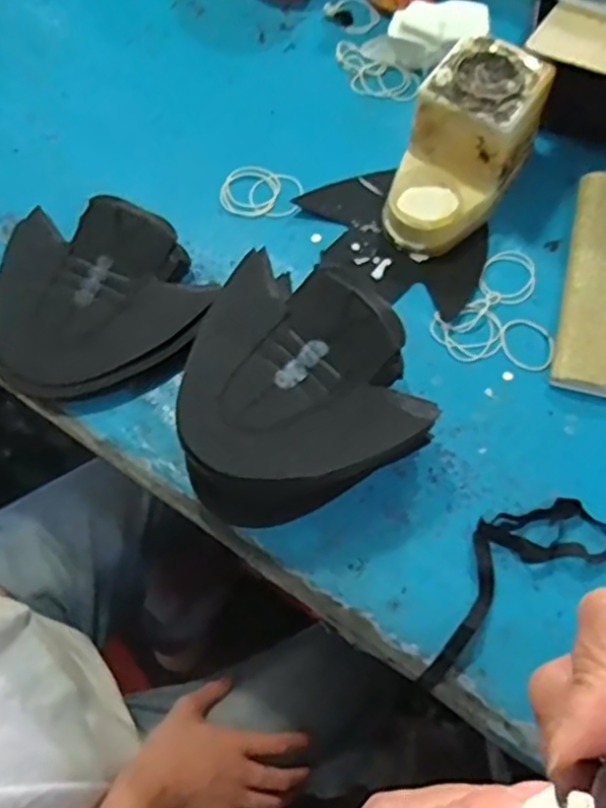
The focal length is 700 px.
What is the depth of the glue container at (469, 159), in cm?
68.6
